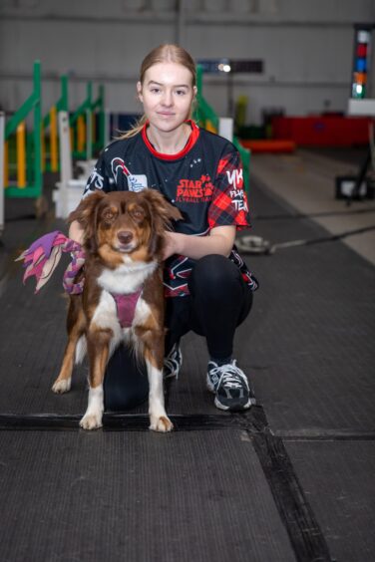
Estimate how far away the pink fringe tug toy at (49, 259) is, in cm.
272.9
